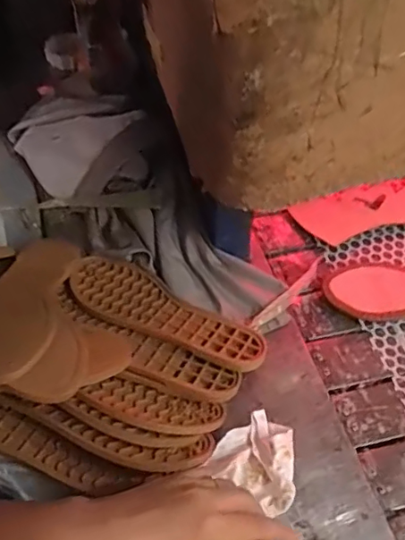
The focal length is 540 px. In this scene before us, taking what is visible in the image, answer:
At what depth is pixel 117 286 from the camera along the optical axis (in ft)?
1.91

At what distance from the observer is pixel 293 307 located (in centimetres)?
61.5

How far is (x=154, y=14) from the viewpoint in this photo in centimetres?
62.3

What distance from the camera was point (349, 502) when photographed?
450 mm

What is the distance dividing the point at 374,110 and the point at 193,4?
6.72 inches

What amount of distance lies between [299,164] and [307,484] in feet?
0.93

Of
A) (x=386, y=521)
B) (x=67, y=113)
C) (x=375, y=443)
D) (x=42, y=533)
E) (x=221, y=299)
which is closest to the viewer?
(x=42, y=533)

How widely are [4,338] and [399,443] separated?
15.09 inches

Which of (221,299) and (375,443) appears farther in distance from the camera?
(221,299)

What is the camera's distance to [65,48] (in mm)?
871

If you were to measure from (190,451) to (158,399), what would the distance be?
0.06 m

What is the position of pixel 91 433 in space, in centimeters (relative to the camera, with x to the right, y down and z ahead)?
(-9.4, 13.8, 44.5)

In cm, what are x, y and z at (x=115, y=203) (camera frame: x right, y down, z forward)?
(-10.0, -7.4, 64.4)

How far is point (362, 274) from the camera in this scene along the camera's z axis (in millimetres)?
648

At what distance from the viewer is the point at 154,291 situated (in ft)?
1.89

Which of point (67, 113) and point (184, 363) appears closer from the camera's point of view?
point (184, 363)

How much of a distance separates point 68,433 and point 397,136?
1.285ft

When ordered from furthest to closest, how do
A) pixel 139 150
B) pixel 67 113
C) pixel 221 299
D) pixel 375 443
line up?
pixel 67 113
pixel 139 150
pixel 221 299
pixel 375 443

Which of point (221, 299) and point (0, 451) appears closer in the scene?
point (0, 451)

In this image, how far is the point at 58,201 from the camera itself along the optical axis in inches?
25.82

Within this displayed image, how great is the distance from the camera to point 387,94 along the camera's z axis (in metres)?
0.48

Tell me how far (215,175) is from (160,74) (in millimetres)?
195

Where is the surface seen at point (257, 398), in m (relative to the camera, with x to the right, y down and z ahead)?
(0.053, 0.125, 0.515)
